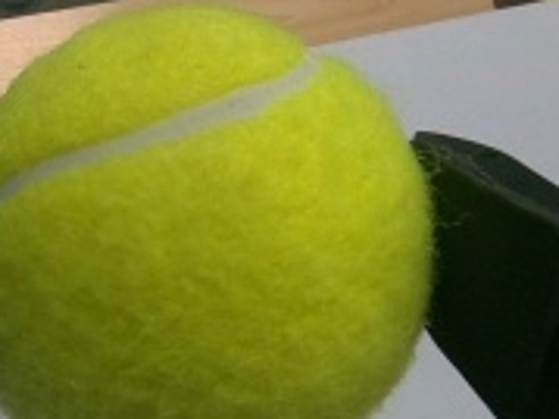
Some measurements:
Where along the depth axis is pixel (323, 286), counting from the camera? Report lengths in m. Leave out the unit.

0.080

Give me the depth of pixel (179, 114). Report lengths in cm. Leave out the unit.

7.8

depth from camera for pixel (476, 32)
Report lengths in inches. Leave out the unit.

17.7

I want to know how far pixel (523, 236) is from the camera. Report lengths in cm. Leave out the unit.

9.1

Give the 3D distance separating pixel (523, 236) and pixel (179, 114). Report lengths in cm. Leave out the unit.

4.5

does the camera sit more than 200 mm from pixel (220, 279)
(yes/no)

no

